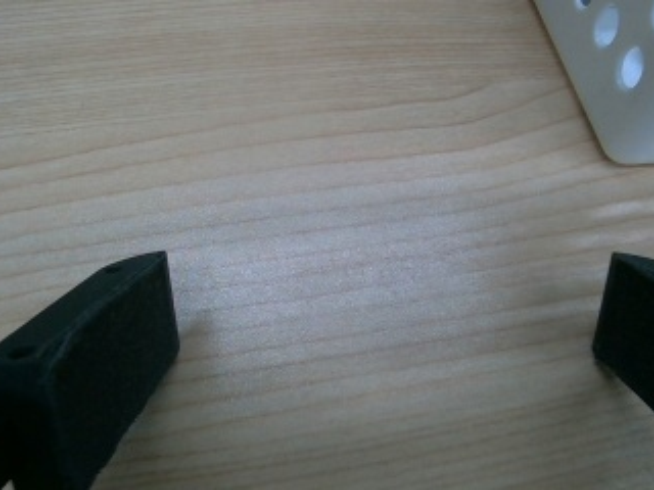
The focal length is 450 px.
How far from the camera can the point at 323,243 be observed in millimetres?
108

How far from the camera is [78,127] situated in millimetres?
127

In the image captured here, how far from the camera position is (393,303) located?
0.101 m

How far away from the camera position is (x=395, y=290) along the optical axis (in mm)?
102

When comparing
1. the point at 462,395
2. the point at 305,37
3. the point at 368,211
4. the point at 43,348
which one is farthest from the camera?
the point at 305,37

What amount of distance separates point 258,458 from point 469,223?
7.2 cm

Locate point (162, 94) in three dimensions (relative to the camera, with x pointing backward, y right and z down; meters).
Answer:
(-0.132, -0.048, -0.044)

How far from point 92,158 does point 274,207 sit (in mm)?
53

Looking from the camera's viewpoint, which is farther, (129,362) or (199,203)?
(199,203)

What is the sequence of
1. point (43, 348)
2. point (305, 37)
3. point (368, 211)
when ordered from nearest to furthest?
1. point (43, 348)
2. point (368, 211)
3. point (305, 37)

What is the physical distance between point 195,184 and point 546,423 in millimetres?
99

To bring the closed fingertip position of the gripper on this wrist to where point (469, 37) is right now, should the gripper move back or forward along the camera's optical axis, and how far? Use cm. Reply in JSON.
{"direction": "forward", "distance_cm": 2.7}

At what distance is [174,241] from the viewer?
0.359 feet

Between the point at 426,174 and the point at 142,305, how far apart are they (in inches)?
3.00

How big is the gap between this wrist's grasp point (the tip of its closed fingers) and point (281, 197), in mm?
32

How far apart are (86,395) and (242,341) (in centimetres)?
3.9

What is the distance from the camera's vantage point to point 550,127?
12.3 cm

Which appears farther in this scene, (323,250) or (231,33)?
(231,33)

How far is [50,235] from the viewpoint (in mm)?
111

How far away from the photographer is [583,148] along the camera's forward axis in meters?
0.119

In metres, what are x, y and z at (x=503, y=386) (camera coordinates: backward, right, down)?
(-0.092, 0.037, 0.030)

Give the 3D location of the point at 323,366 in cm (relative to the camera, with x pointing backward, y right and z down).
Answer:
(-9.5, -0.1, 2.6)

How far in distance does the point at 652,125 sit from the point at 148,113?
0.131m

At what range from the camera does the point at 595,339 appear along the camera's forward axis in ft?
0.307

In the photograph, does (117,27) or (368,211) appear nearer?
(368,211)

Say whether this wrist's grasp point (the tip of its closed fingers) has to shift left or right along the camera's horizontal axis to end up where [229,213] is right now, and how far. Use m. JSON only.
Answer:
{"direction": "left", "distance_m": 0.037}

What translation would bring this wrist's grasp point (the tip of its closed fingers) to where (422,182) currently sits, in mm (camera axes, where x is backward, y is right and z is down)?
(-2, 12, -24)
